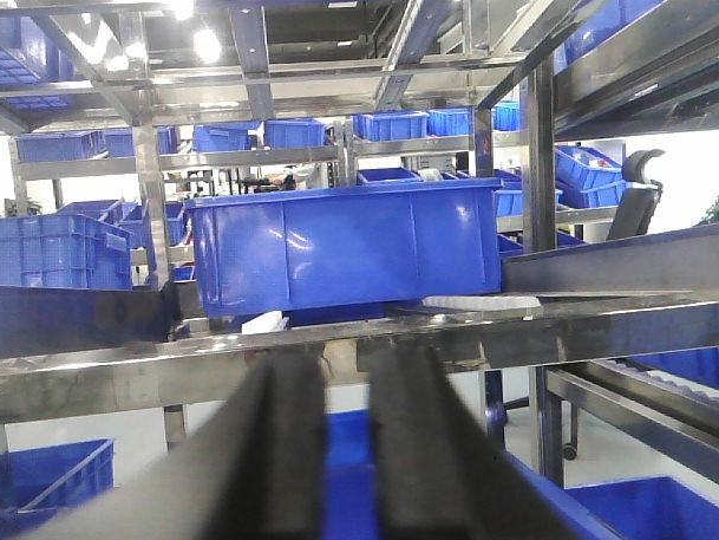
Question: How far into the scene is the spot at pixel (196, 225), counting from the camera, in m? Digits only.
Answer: 0.801

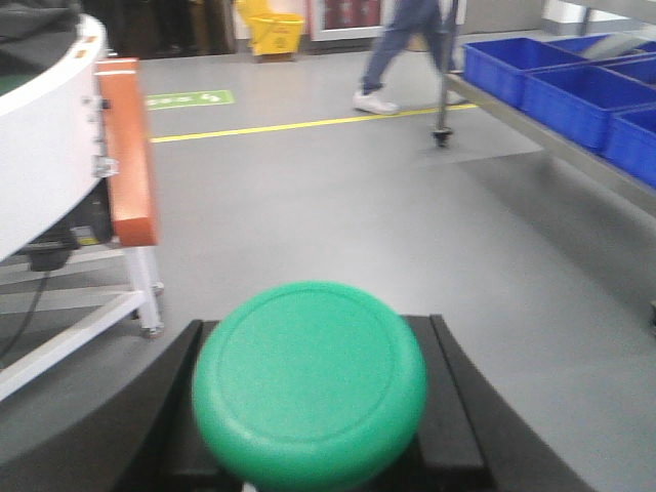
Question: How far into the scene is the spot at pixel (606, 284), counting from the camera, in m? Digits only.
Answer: 1.698

